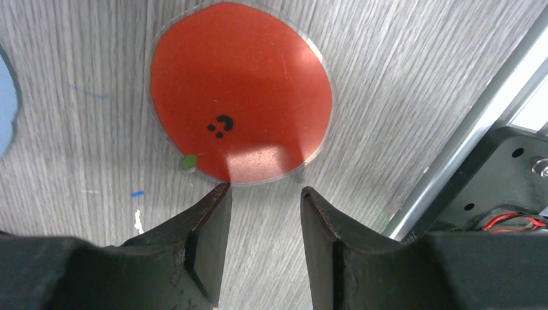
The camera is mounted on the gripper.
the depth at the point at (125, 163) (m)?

Roughly 0.136 metres.

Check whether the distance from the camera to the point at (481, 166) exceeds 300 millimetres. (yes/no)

no

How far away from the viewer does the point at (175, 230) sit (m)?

It's 0.086 metres away.

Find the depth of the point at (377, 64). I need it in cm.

Its depth is about 12.2 centimetres.

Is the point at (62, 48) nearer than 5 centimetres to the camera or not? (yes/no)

no

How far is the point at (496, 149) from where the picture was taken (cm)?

14.6 centimetres, roughly.

